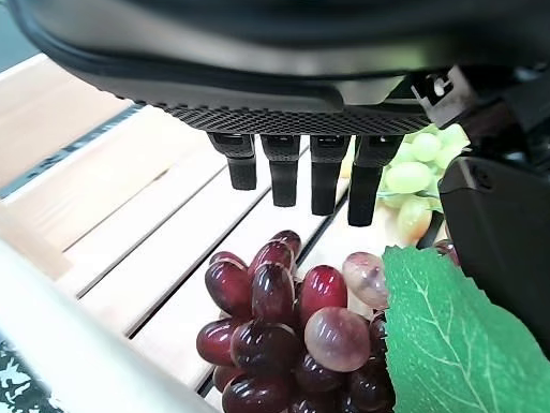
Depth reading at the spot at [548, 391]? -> 2.5 inches or so.
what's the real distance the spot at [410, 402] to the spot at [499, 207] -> Close to 2.6 inches.
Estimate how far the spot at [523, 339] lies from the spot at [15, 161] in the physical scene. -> Estimated: 12.7 inches.
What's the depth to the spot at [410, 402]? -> About 3.6 inches from the camera.
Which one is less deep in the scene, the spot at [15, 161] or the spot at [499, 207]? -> Looks like the spot at [499, 207].
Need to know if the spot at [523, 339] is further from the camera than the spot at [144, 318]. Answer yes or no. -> No
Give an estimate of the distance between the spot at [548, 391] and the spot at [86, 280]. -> Roughly 10.2 inches.
